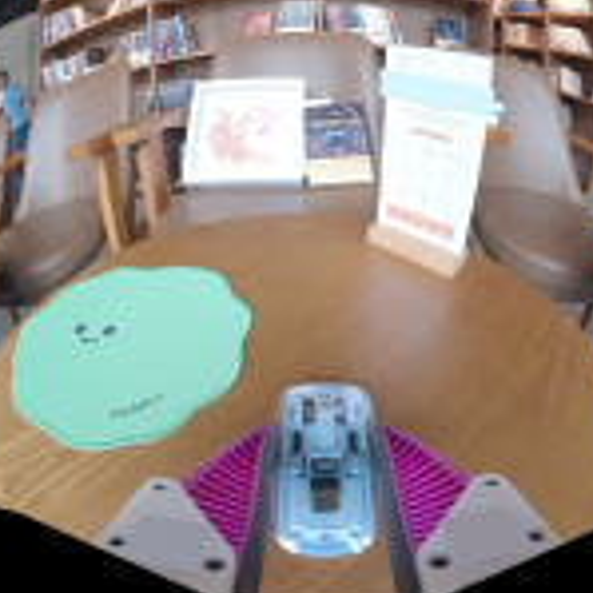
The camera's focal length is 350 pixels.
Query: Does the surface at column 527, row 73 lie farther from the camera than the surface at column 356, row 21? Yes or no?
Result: No.
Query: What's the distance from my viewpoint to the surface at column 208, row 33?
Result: 1522 mm.
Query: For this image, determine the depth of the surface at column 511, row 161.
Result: 803 mm.
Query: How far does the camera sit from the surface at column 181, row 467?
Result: 189 mm.
